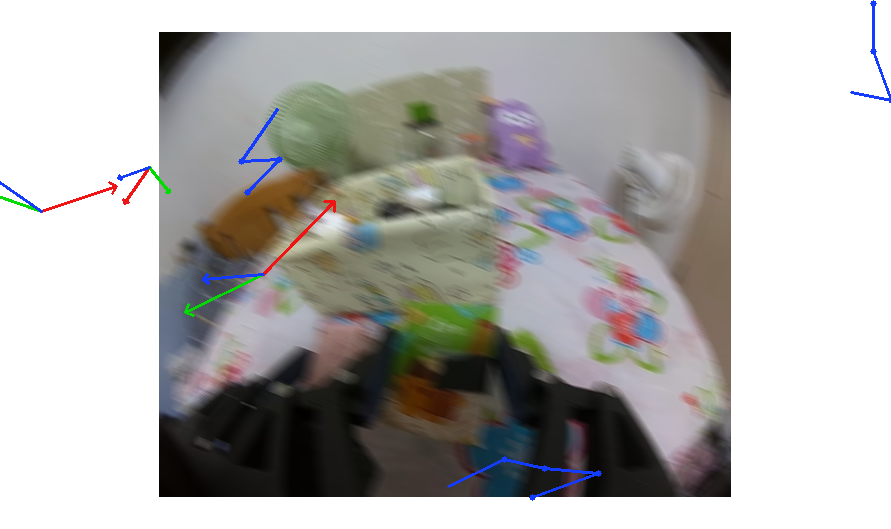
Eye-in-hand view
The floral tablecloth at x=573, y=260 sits 22.8 cm from the camera.
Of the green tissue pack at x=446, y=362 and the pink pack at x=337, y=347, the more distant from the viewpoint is the pink pack.
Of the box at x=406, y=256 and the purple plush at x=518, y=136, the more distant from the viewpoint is the purple plush.
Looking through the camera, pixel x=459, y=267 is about 17.0 cm away.
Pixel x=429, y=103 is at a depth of 41.8 cm.
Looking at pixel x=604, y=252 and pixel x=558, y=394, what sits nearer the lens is pixel x=558, y=394.
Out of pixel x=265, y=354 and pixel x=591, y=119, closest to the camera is pixel x=265, y=354.
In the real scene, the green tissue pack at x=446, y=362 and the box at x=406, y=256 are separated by 9.0 cm, point to point.
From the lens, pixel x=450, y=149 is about 60.0 cm away.
